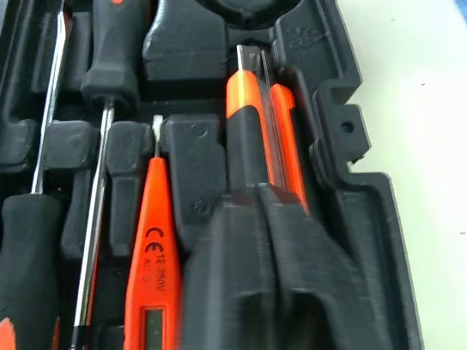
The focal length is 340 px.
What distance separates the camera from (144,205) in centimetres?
11.5

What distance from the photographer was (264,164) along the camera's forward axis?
0.109m

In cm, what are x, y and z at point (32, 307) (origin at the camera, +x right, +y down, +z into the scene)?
(-6.0, 4.0, 9.9)

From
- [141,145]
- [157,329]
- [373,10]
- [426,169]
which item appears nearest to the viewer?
[157,329]

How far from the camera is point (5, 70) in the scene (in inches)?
5.25

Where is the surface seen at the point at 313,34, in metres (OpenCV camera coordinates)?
(0.033, -0.059, 0.143)

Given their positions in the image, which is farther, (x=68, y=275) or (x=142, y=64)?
(x=142, y=64)

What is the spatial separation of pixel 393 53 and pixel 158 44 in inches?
4.67

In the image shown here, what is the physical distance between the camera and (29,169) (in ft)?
0.397

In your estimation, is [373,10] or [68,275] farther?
[373,10]

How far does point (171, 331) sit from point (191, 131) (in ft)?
0.221

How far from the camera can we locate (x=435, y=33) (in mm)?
180

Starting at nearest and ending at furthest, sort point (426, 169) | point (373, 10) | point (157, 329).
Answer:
point (157, 329) < point (426, 169) < point (373, 10)

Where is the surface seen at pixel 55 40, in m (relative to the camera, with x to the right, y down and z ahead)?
(-0.079, -0.059, 0.148)

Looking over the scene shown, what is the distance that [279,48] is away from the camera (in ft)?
0.473

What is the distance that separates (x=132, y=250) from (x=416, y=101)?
0.475 feet

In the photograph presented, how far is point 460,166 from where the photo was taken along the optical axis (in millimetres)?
150

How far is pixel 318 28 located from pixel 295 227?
10.8 cm

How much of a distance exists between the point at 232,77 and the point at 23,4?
0.336 feet

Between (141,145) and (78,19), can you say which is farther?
(78,19)

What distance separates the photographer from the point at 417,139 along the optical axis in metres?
0.154

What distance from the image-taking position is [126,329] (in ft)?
0.322
